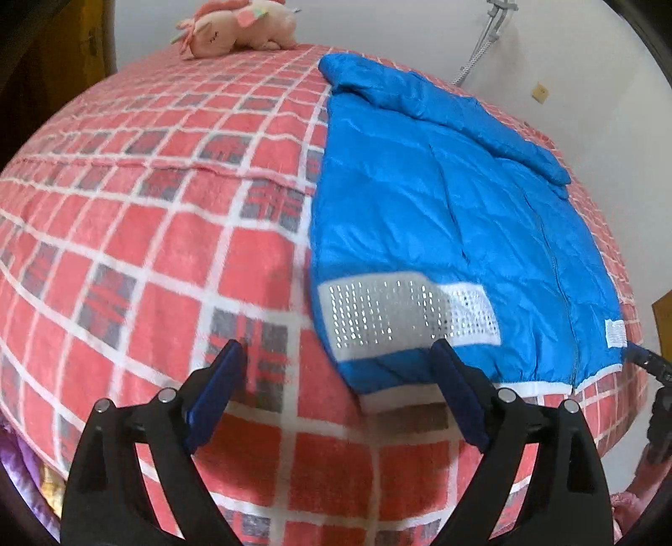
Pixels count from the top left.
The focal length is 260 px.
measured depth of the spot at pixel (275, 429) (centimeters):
9.9
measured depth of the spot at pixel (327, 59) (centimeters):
27.9
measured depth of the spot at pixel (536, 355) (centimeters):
12.6
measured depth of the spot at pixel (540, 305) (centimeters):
14.4
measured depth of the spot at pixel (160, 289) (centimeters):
11.8
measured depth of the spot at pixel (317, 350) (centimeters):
12.3
